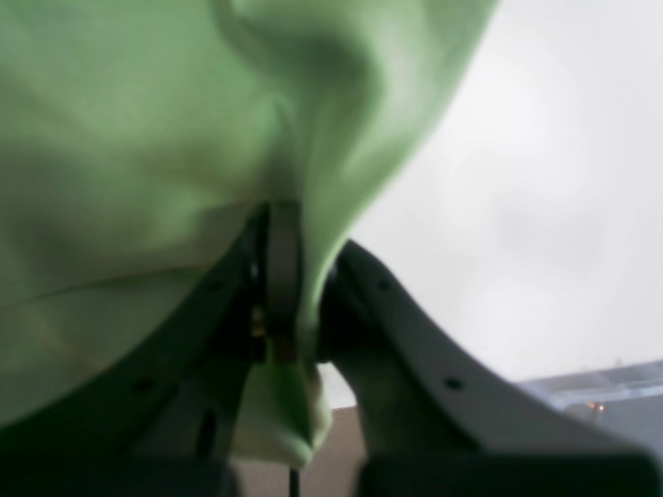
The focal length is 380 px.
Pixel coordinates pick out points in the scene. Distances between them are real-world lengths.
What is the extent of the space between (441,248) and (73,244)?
0.12 metres

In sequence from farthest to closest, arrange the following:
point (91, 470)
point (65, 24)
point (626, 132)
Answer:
point (626, 132)
point (65, 24)
point (91, 470)

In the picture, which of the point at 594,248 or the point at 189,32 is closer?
the point at 189,32

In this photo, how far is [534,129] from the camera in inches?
4.94

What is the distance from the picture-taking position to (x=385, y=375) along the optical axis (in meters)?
0.07

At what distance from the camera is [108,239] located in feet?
0.36

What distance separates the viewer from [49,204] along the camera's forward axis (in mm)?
103

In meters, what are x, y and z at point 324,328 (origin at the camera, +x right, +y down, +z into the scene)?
(-0.002, 0.021, 0.100)

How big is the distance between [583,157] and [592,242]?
30 mm

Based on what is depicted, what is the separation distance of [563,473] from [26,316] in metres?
0.14

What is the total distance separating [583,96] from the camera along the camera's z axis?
12.5 cm

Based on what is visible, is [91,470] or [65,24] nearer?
[91,470]

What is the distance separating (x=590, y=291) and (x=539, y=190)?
4.4cm

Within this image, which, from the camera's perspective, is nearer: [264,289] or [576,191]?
[264,289]

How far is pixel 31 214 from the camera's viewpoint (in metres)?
0.10

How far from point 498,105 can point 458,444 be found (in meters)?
0.10

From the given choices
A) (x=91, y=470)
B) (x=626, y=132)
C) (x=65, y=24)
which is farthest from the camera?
(x=626, y=132)

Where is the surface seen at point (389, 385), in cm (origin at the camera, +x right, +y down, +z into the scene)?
(1.0, 2.5, 7.1)

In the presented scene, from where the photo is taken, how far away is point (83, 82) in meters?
0.10

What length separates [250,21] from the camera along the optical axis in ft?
0.33

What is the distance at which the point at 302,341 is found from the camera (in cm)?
9.9

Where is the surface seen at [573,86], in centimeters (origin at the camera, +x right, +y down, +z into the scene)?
(7.5, -5.0, 12.3)

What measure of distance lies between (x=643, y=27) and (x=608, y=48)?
0.01 m
